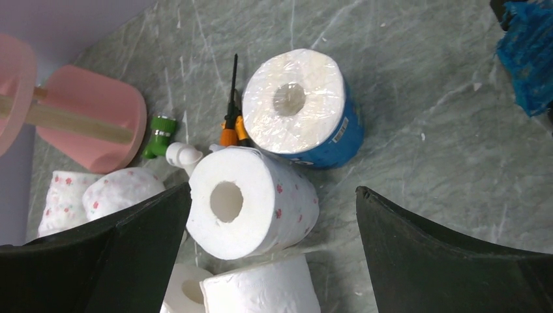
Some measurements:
Would sliding the plain roll at [254, 208] a little leftward in the image bring it nearer to the rose-dotted paper towel roll at [131, 185]? Answer in JSON.
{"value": "yes"}
With respect to the rose-dotted paper towel roll at [131, 185], does a leftward slide of the gripper in the camera image move it away from it or toward it? Answer in JSON.
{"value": "toward it"}
Raising the minimum range of a depth filter until one of the plain roll at [254, 208] or the rose-dotted paper towel roll at [131, 185] is dropped, which goes first? Answer in JSON.
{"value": "the plain roll"}
